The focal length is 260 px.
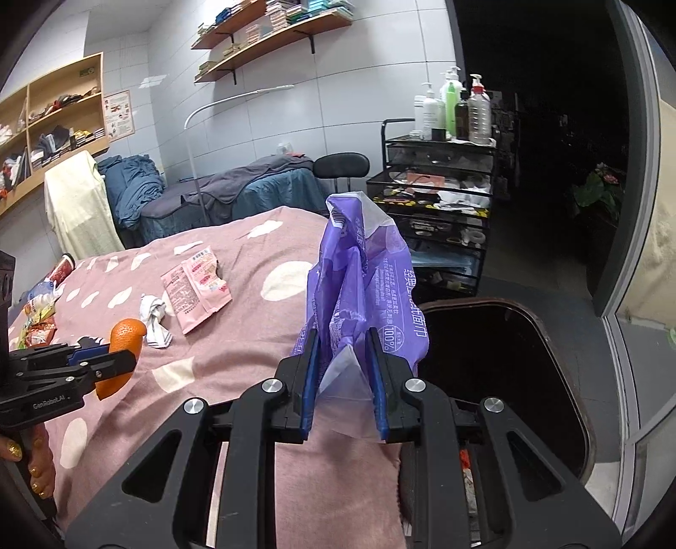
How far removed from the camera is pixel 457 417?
0.066 metres

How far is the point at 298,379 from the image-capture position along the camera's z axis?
0.084m

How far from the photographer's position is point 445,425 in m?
0.058

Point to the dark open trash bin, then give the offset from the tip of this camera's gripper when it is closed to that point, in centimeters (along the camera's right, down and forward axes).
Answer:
[507, 359], offset (25.3, 9.7, 19.9)

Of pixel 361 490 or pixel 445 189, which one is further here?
pixel 445 189

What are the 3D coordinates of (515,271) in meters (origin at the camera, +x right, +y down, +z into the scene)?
(1.152, -0.008, 1.463)

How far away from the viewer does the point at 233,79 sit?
134.8 cm

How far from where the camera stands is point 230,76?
1341mm

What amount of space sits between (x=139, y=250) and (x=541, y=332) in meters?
0.946

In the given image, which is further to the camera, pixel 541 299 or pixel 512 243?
pixel 512 243

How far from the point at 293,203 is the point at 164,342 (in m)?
0.991

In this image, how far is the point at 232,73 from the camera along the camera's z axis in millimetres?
1316

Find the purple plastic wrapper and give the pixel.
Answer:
(363,292)

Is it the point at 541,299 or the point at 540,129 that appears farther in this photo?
the point at 540,129

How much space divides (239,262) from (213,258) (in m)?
0.043

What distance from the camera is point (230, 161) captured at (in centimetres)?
177.4

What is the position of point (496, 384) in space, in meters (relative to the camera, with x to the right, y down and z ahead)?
(0.259, 0.189, 0.356)

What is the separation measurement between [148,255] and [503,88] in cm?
353.9

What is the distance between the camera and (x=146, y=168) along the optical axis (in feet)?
6.220
